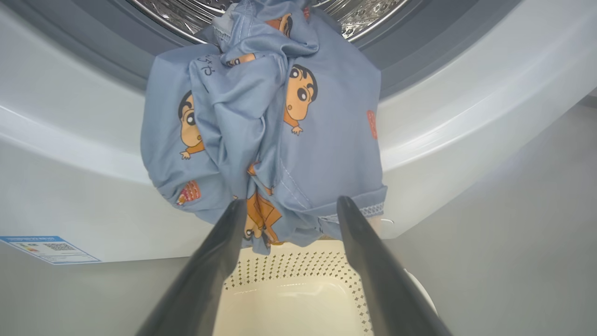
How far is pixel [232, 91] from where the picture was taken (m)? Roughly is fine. 0.14 m
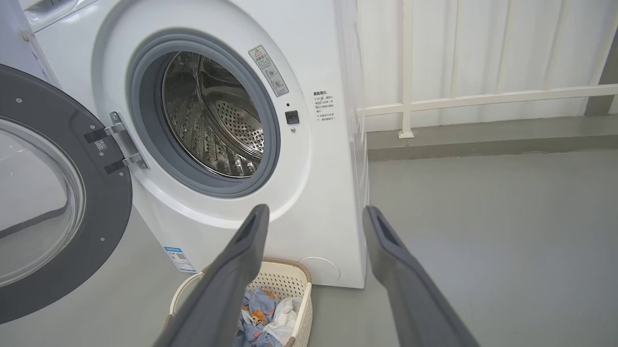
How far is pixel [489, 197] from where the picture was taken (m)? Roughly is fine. 0.78 m
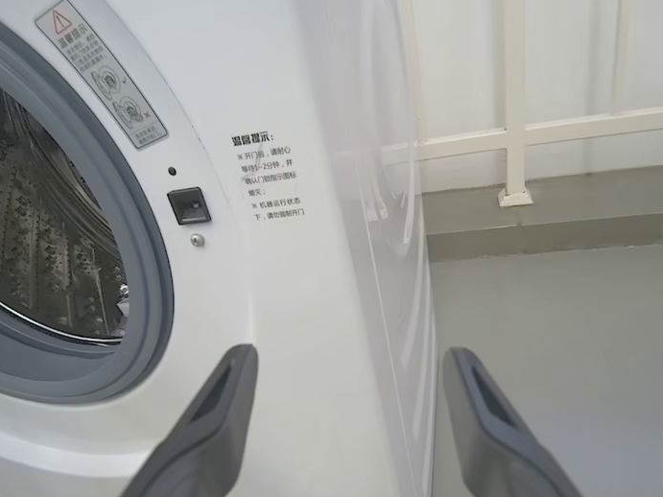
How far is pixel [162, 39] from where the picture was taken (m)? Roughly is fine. 0.22 m
